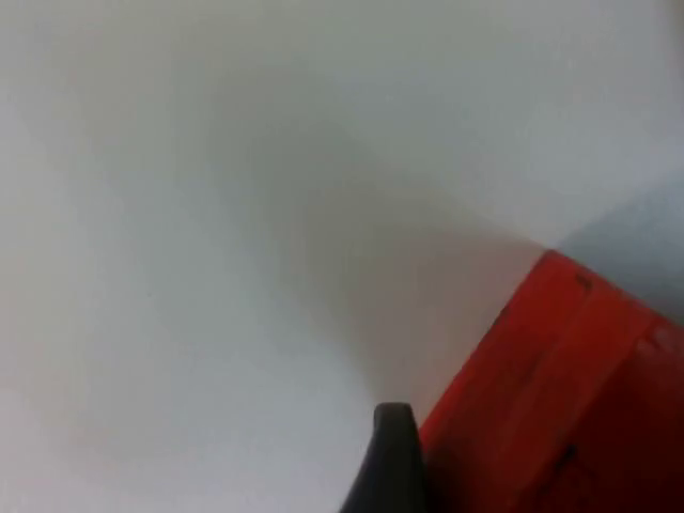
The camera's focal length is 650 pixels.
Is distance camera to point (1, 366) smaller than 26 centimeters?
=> yes
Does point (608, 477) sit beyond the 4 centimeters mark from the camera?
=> yes
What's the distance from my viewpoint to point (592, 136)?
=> 12.0 centimeters
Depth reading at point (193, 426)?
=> 13.6 centimeters
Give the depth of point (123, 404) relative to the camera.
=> 13.5 centimeters
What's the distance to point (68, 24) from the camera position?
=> 12.1 centimeters
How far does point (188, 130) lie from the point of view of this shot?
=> 12.4 centimeters
